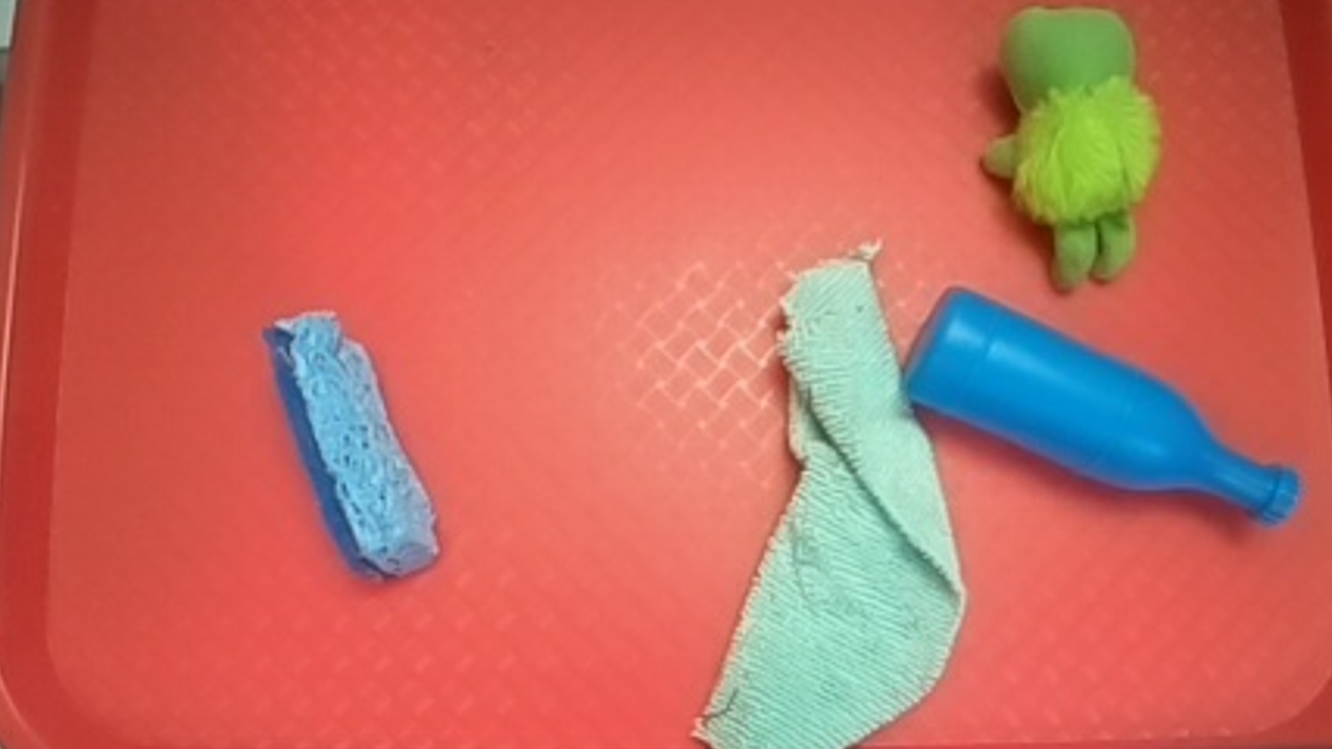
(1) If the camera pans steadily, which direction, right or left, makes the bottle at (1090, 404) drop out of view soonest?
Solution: left
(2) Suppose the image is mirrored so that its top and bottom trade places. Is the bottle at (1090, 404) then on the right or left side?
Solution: right
